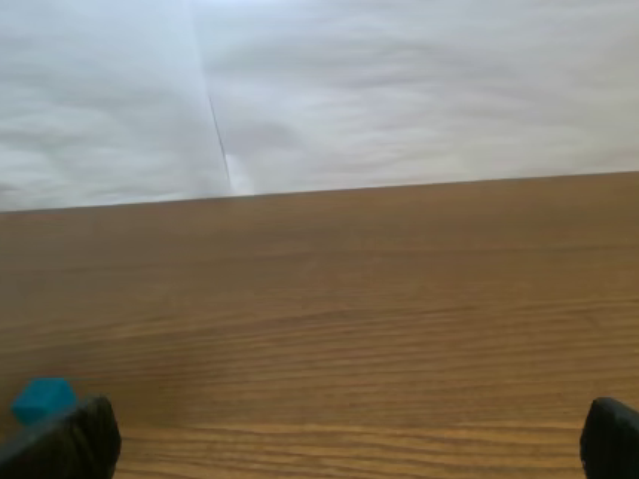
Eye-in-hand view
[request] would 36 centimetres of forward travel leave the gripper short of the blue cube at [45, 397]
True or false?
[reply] False
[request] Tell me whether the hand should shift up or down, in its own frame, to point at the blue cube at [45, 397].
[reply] Down
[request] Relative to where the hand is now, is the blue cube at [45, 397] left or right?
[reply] Left
